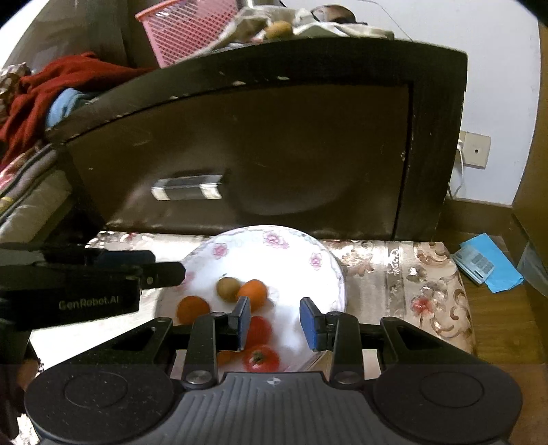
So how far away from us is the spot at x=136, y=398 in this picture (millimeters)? 43 mm.
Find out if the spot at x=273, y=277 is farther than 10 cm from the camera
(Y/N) Y.
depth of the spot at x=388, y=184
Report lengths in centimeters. 21.9 cm.
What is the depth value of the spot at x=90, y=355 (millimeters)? 53 mm.
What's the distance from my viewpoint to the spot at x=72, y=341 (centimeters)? 23.8 cm.
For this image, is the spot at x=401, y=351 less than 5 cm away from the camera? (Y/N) N.
